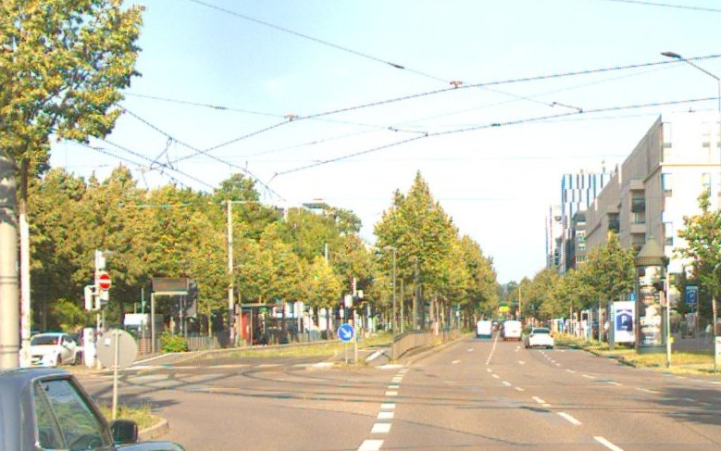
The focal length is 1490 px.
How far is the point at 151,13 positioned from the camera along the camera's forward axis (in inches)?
750

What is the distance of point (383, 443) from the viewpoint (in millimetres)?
19035

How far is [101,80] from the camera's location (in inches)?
753

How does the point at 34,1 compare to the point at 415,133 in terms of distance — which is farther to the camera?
the point at 415,133

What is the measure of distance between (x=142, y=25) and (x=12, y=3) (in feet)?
5.20

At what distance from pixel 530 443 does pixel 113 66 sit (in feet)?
22.8

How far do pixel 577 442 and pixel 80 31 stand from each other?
26.1 ft

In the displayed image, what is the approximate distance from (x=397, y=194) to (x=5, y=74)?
56.5m

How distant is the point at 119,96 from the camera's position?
19008 millimetres

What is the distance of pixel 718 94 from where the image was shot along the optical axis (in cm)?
4984

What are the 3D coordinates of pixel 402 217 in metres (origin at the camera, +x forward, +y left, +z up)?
(73.87, -2.07, 0.40)

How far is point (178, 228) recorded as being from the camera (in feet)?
246

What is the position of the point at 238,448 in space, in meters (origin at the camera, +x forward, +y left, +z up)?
(18.56, 1.50, -2.63)

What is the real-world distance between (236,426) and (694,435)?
7.11m

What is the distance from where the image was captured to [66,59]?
1815 centimetres

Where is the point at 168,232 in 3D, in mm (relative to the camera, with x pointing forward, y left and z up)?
(74839, 9334, -402)

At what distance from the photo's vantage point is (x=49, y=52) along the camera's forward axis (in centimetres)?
1983

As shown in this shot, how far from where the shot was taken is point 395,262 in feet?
242

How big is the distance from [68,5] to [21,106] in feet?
5.65
